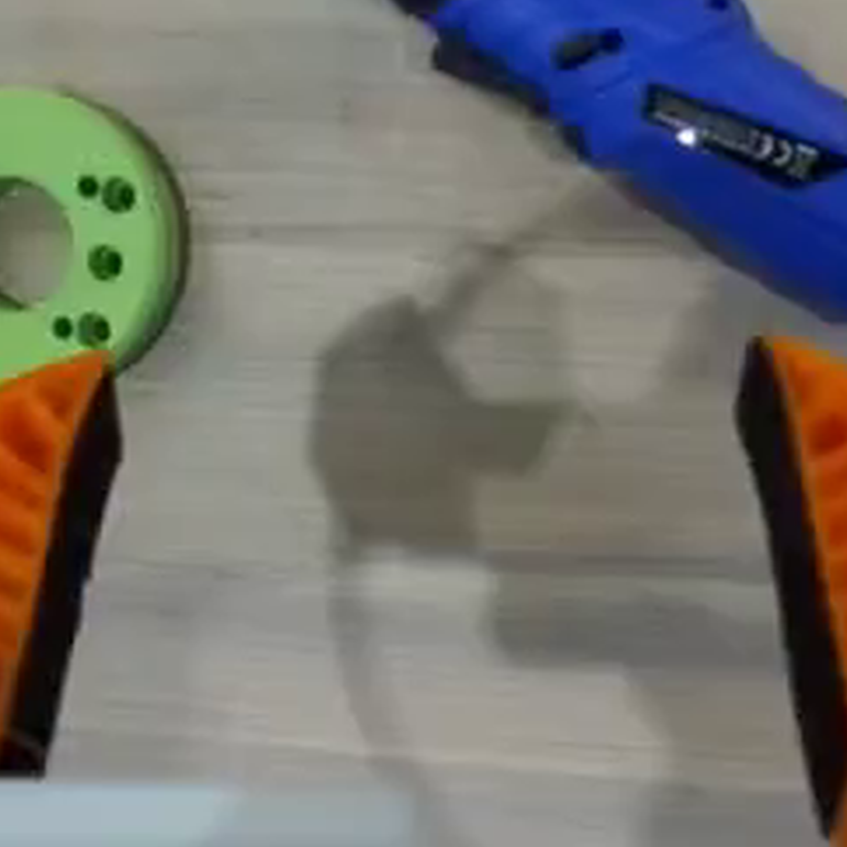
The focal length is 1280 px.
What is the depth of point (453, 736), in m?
0.367
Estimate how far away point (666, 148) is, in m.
0.317
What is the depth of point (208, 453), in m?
0.374
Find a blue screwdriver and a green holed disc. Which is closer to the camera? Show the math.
Blue screwdriver: at (617, 43), depth ≈ 31.9 cm
Green holed disc: at (5, 138), depth ≈ 36.0 cm
Comparison: 31.9 < 36.0
Closer: blue screwdriver
